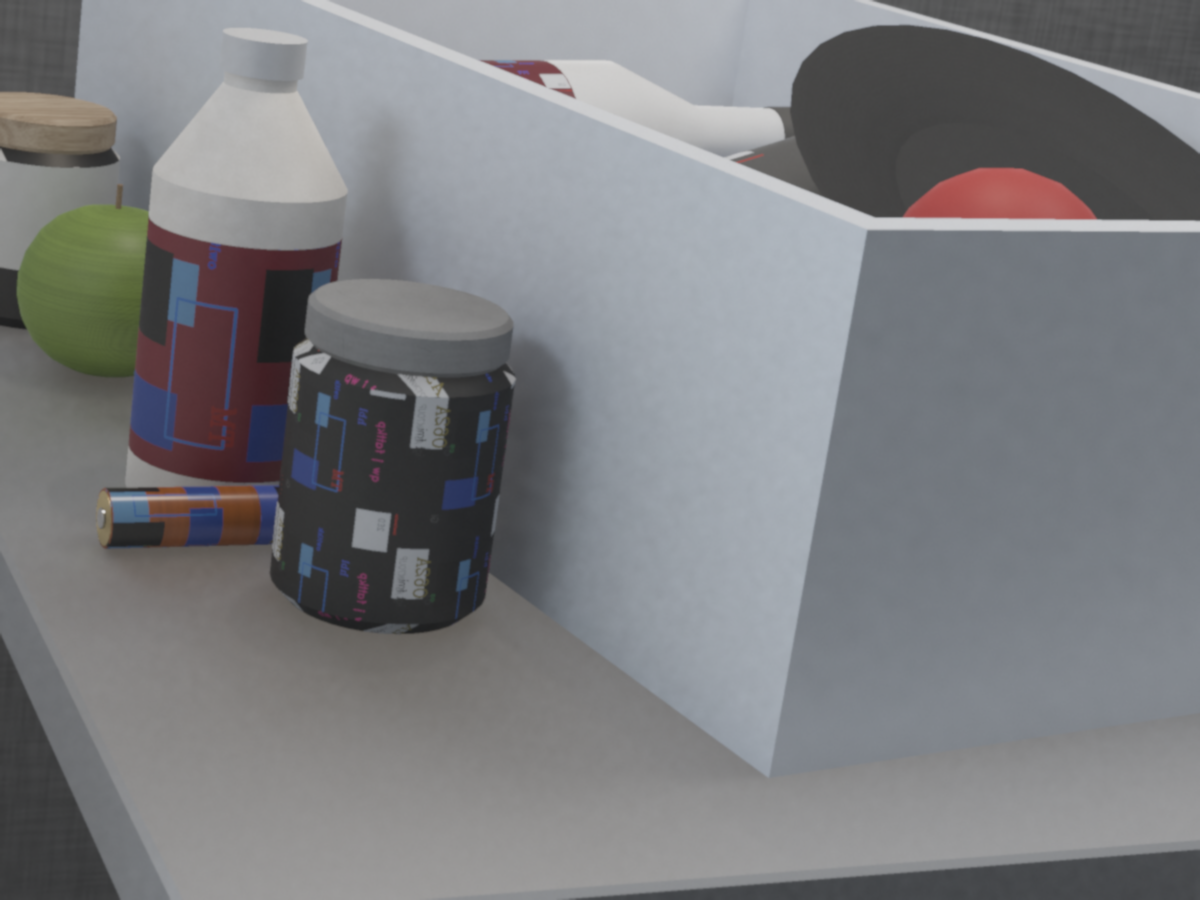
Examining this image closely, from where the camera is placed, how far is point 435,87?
870 millimetres

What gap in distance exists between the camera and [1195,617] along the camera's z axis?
2.637 ft

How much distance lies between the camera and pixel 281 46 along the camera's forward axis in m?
0.835

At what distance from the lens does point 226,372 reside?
847 mm

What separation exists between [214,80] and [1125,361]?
1.494 feet

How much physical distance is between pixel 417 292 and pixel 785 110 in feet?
1.486

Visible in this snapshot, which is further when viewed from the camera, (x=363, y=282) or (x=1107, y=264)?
(x=363, y=282)

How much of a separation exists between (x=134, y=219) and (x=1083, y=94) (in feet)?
1.346

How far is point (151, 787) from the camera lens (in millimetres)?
656

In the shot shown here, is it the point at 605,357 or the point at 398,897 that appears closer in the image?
the point at 398,897

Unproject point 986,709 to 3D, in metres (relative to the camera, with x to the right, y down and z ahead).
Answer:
(0.123, 0.083, 0.762)

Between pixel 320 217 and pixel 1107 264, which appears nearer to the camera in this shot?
pixel 1107 264

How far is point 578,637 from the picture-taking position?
806 mm

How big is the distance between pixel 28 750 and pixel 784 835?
95.3 centimetres

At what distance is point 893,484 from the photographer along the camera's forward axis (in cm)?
70.8

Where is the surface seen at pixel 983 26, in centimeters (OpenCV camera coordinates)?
(26.3, -29.1, 164.0)

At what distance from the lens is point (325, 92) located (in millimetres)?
943
